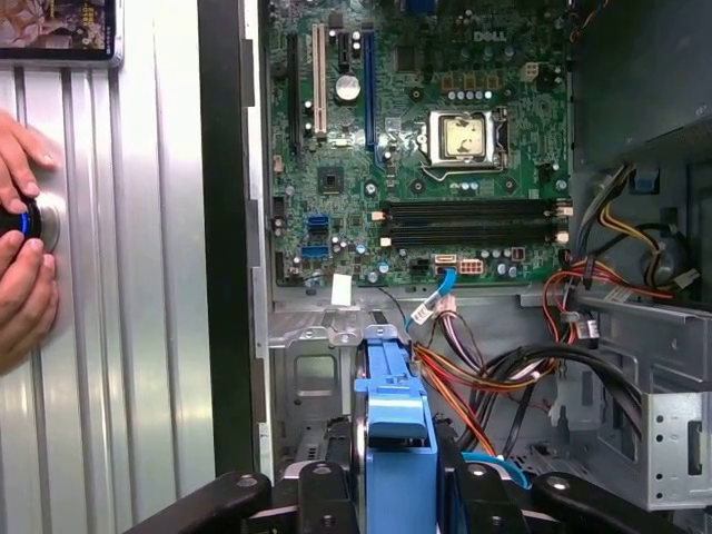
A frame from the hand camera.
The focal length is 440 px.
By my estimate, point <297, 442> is fifteen inches from the camera.
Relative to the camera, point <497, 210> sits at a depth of fourteen inches.
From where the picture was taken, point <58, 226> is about fifteen inches away.
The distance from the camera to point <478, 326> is fifteen inches.
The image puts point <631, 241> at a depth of fifteen inches.
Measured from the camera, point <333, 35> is fourteen inches away.
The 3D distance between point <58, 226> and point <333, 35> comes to eleven inches.
